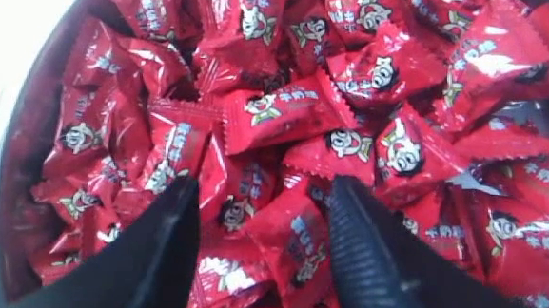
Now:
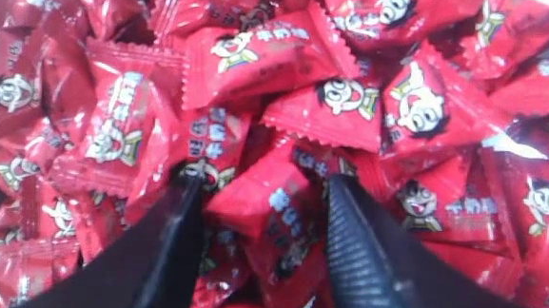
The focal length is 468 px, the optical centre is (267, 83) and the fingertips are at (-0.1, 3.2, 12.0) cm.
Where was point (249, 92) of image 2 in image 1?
[275, 141]
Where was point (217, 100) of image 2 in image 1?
[251, 147]
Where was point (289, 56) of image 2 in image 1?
[304, 113]
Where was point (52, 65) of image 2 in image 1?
[119, 116]
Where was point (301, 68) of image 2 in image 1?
[313, 122]
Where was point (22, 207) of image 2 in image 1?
[82, 233]
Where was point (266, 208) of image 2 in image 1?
[288, 230]
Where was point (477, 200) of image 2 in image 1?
[449, 227]
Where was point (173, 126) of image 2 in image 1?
[216, 166]
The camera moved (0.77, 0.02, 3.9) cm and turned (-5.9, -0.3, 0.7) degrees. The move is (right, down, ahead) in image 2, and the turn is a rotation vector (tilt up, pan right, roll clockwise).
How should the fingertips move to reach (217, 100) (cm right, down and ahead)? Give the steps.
Match in image 1: (251, 147)
Lens distortion: small
Without the rotation = (251, 147) rotated by (5.9, 0.3, -0.7) degrees = (254, 99)
Parallax in x = 254 − 217 = 37 px
Pixels from centre = 254 − 267 = -13 px
Depth = (focal length × move right − pixels from centre × move ahead) / parallax = (468 × 0.77 − (-13) × 3.9) / 37 = (360.36 − (-50.7)) / 37 = 411.06 / 37 = 11.1 cm
Right of the camera = (x − centre x) × depth / focal length = (217 − 267) × 11.1 / 468 = -1.2 cm
Down from the camera = (y − centre y) × depth / focal length = (100 − 83) × 11.1 / 468 = 0.4 cm
From the fingertips = (right, down, depth) − fingertips = (-1.2, 0.4, 11.1) − (-0.1, 3.2, 12.0) = (-1.1, -2.8, -0.9) cm
Between the fingers? no
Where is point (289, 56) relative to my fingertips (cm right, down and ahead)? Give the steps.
Match in image 1: (304, 113)
Lens distortion: small
Without the rotation = (304, 113) rotated by (5.9, 0.3, -0.7) degrees = (306, 64)
Parallax in x = 306 − 289 = 17 px
Pixels from centre = 306 − 267 = 39 px
Depth = (focal length × move right − pixels from centre × move ahead) / parallax = (468 × 0.77 − 39 × 3.9) / 17 = (360.36 − 152.1) / 17 = 208.26 / 17 = 12.3 cm
Right of the camera = (x − centre x) × depth / focal length = (289 − 267) × 12.3 / 468 = 0.6 cm
Down from the camera = (y − centre y) × depth / focal length = (56 − 83) × 12.3 / 468 = -0.7 cm
From the fingertips = (right, down, depth) − fingertips = (0.6, -0.7, 12.3) − (-0.1, 3.2, 12.0) = (0.7, -3.9, 0.3) cm
Between the fingers? no
